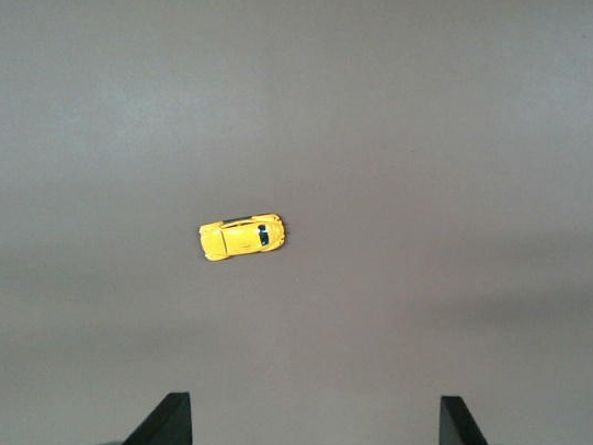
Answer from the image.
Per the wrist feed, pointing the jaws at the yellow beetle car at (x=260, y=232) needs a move up.
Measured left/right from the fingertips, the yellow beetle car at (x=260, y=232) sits 9.1 cm to the left.
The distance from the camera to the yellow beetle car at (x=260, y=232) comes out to 51.6 cm.
